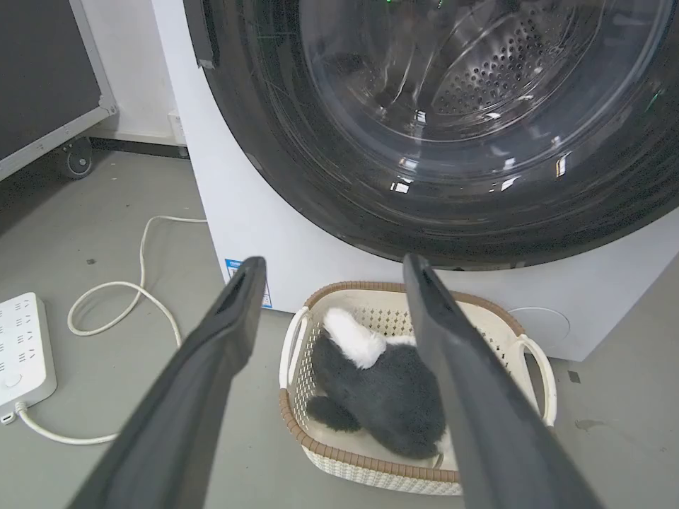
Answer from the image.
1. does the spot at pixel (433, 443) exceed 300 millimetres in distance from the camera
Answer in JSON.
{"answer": true}
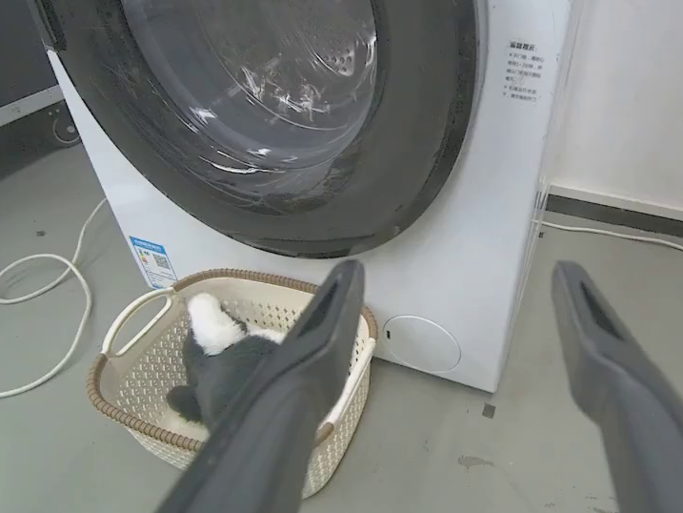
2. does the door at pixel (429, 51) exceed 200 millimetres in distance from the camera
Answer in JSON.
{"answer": true}
